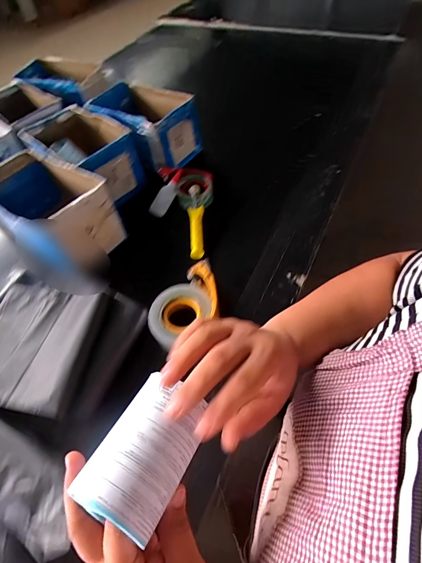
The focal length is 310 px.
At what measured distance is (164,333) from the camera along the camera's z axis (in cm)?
55.1

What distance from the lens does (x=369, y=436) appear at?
0.22m

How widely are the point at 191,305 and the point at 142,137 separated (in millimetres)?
468

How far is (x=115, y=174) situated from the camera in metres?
0.76

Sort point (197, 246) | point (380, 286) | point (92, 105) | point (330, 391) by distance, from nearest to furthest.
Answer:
point (330, 391)
point (380, 286)
point (197, 246)
point (92, 105)

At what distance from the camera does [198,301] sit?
1.888 ft

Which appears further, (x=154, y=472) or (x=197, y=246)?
(x=197, y=246)

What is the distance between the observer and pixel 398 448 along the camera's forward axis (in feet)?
0.65

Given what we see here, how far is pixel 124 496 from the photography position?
206mm

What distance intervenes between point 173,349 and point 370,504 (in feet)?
0.56

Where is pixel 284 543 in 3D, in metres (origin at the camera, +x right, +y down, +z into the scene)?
(0.054, 0.191, 0.227)

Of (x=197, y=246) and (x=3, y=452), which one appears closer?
(x=3, y=452)

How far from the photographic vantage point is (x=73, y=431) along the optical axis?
502 millimetres

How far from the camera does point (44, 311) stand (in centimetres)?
58.9

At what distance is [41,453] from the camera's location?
0.44 metres

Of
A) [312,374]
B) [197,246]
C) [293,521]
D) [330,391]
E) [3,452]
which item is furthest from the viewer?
[197,246]

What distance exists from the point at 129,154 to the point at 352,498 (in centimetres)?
76.0

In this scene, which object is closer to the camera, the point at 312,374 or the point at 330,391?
the point at 330,391

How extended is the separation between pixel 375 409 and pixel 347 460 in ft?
0.14

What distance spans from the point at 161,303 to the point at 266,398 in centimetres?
35.4

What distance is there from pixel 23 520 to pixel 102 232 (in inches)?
19.38

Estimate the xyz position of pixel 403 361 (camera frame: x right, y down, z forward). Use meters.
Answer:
(0.143, 0.059, 0.231)

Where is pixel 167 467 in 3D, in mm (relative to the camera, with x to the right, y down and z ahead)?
(-32, 136, 228)
